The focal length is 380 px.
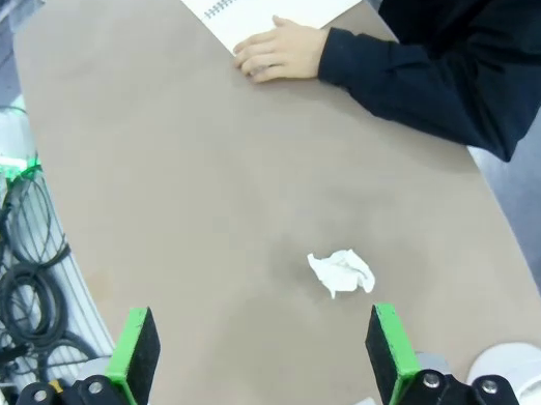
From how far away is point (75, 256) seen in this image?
1.817 ft

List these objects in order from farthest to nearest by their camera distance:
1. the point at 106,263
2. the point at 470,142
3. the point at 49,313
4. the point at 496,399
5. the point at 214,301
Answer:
the point at 49,313, the point at 106,263, the point at 214,301, the point at 470,142, the point at 496,399

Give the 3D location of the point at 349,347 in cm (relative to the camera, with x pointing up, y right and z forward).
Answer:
(-19.3, 10.4, 47.0)

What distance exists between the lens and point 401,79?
0.43m

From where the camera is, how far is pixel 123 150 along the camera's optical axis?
0.55 meters

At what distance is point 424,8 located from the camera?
495 millimetres

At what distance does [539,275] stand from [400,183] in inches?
47.23

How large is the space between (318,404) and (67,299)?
55.6 centimetres

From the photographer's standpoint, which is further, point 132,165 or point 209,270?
point 132,165

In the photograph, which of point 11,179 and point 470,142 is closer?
point 470,142

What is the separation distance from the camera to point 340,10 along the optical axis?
0.51m

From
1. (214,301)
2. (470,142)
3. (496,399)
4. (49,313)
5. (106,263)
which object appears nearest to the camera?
(496,399)

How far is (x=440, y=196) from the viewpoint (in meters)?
0.47

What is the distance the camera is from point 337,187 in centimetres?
49.1

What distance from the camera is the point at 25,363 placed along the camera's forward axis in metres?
0.69

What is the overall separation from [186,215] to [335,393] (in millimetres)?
323

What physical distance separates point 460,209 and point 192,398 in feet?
1.54

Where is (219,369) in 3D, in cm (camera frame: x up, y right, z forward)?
(-23.5, -7.6, 49.8)

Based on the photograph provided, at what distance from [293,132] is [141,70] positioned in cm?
27.1

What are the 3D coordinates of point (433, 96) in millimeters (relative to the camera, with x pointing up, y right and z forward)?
(130, 194, 415)

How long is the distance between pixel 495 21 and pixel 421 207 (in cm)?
26.3

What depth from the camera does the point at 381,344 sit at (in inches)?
4.43

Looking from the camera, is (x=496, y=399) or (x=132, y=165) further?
(x=132, y=165)
